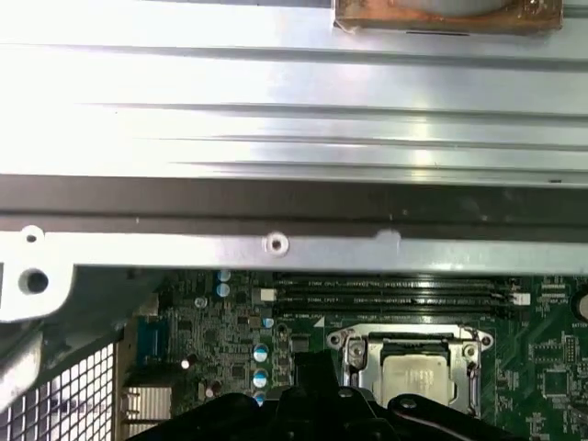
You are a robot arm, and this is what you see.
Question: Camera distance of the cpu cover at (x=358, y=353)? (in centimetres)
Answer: 21.6 centimetres

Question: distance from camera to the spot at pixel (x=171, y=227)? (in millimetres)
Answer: 74 millimetres

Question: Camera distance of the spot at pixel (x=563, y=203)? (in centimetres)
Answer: 7.5 centimetres

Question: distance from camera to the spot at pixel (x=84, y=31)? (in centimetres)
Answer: 24.3 centimetres

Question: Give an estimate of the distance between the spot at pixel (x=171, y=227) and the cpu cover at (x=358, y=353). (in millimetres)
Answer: 174 millimetres

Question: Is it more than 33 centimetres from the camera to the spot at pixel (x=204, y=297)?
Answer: nope

